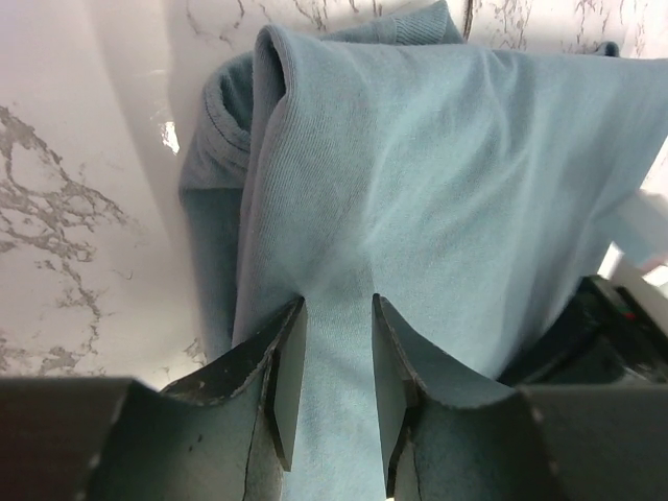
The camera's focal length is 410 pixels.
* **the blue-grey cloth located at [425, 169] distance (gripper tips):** 2.2 inches
